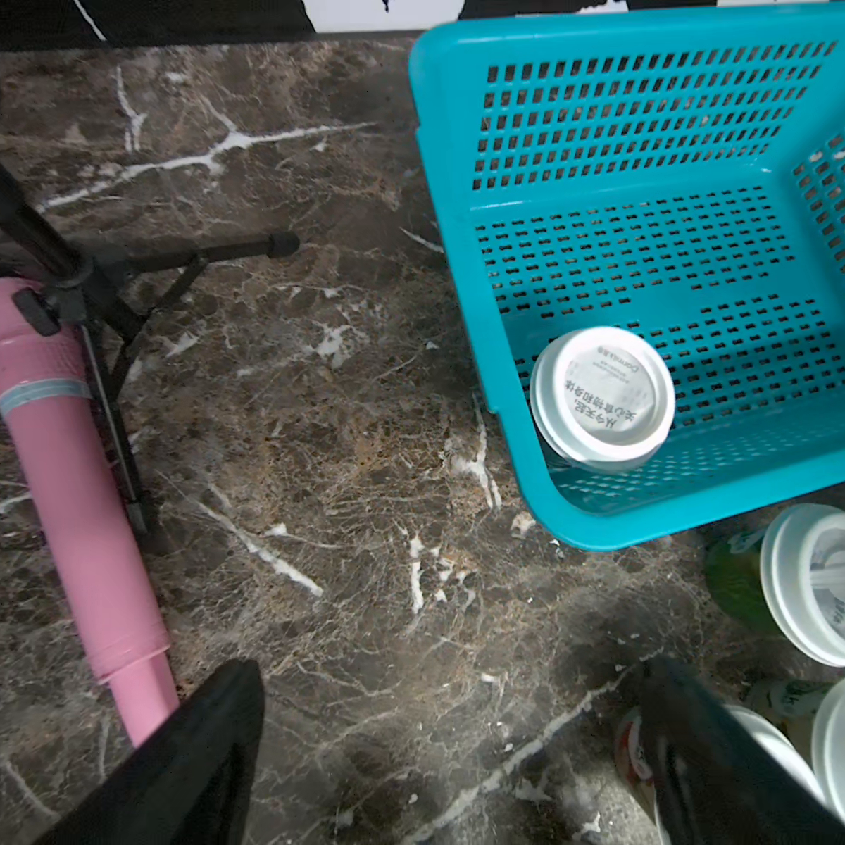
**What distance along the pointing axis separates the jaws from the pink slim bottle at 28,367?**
Roughly 15.7cm.

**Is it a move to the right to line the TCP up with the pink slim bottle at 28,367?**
Nope.

